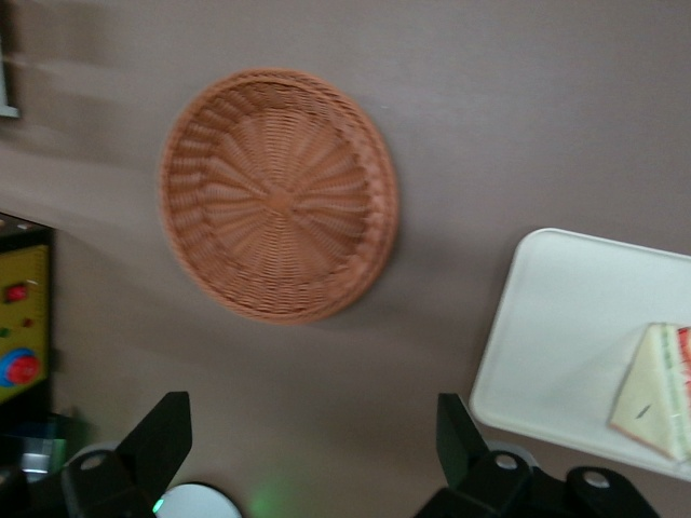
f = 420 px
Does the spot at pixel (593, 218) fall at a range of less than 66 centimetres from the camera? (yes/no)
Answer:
yes
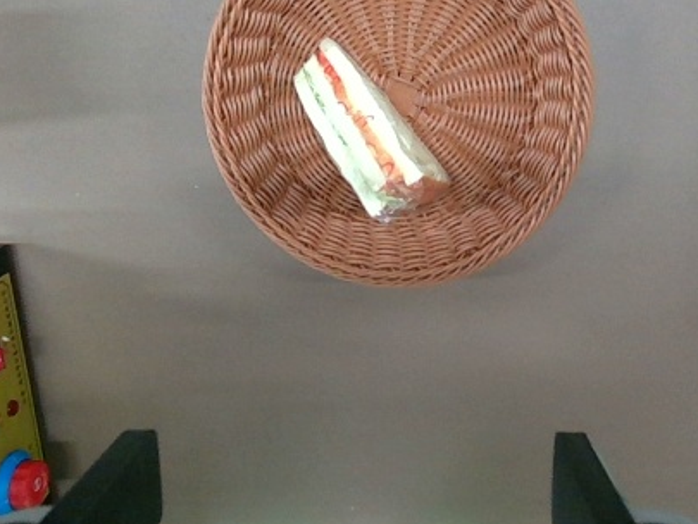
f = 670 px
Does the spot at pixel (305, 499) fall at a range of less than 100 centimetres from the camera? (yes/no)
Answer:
yes
